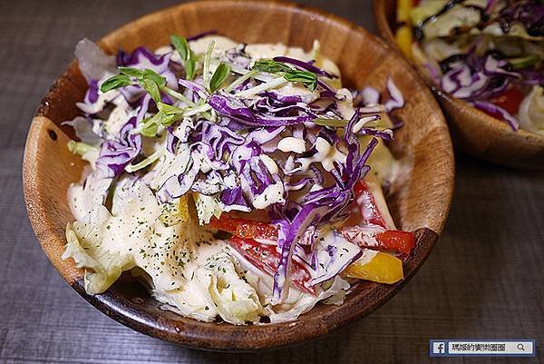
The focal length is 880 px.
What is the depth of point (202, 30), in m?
0.468
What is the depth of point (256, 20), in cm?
46.5
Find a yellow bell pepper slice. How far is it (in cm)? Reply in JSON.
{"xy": [377, 269], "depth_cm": 35.2}
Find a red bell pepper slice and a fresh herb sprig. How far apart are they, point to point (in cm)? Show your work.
Red bell pepper slice: at (270, 260), depth ≈ 36.2 cm
Fresh herb sprig: at (287, 73), depth ≈ 37.1 cm
Difference across the image ≈ 7.8 cm
Depth difference = 37.1 − 36.2 = 0.9 cm
Straight-line distance = √(difference across the image² + depth difference²) = √(7.8² + 0.9²) = 7.9 cm
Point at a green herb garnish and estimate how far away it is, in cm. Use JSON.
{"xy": [140, 78], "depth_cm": 38.2}
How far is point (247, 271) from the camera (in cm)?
36.6
